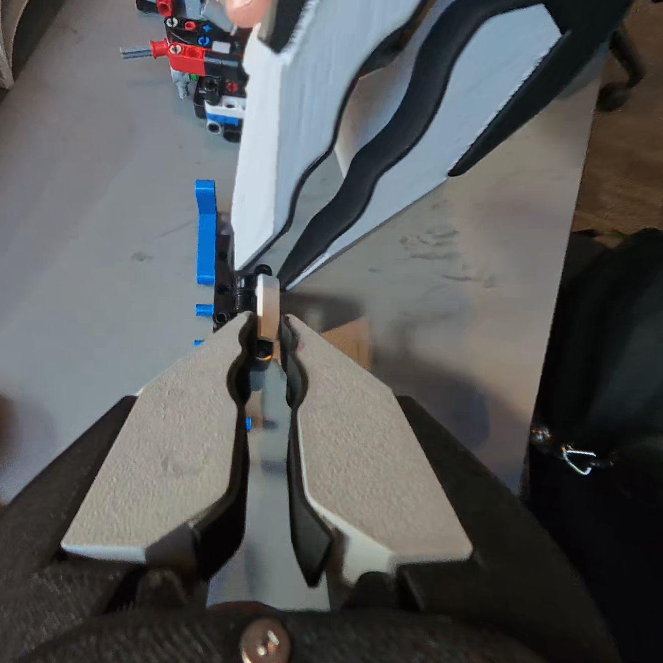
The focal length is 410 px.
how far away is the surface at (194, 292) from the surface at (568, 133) 0.214 meters.
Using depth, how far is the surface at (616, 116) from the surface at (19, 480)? 1.536 meters.
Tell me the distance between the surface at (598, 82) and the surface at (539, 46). 0.182 meters.
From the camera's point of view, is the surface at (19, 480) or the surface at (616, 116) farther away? The surface at (616, 116).
